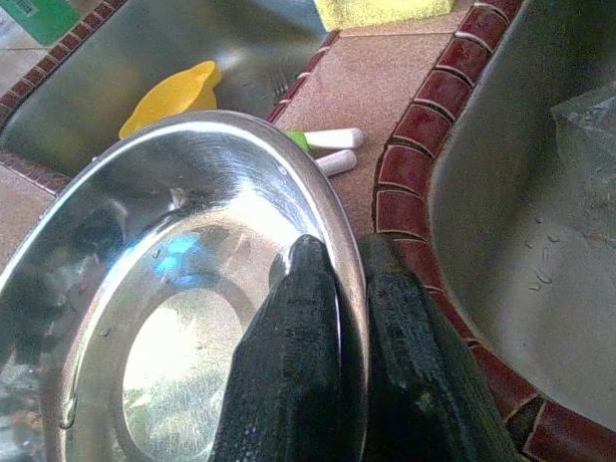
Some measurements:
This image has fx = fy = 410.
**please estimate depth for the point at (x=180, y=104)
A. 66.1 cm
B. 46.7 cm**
B

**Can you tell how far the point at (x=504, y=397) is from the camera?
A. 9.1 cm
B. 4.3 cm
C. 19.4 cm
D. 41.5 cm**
A

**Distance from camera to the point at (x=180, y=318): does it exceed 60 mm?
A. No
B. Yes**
B

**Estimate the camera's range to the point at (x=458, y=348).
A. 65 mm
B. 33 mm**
A

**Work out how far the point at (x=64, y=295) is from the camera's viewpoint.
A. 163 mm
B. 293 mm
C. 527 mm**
A

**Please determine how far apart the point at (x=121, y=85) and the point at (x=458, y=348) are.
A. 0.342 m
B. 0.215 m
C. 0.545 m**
C

